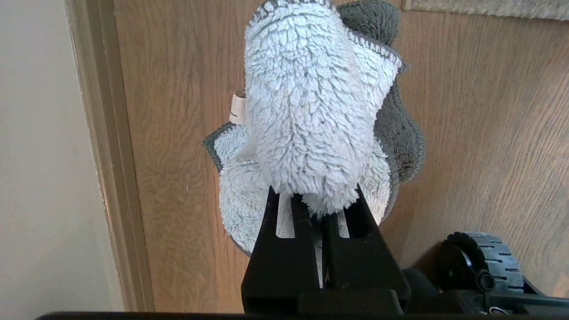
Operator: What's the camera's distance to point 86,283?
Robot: 17.1 in from the camera.
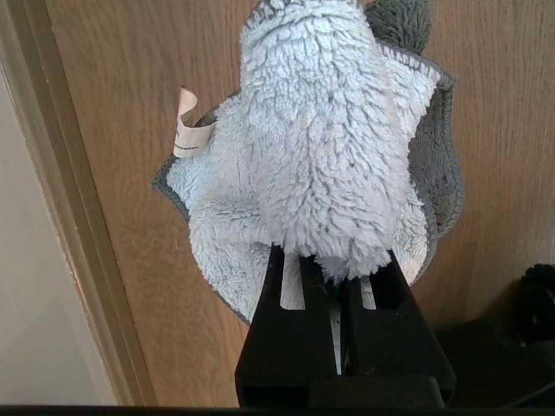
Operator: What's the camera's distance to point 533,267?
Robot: 18.0 in from the camera.
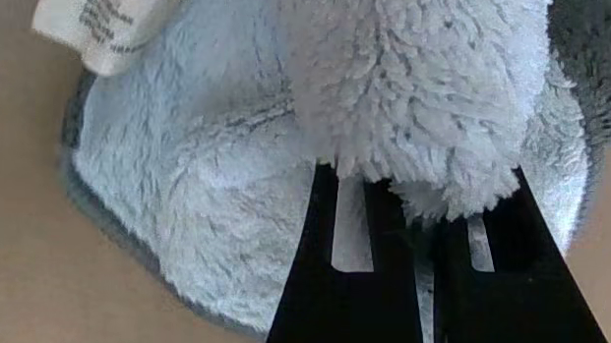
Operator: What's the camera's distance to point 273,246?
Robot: 5.4 in from the camera.
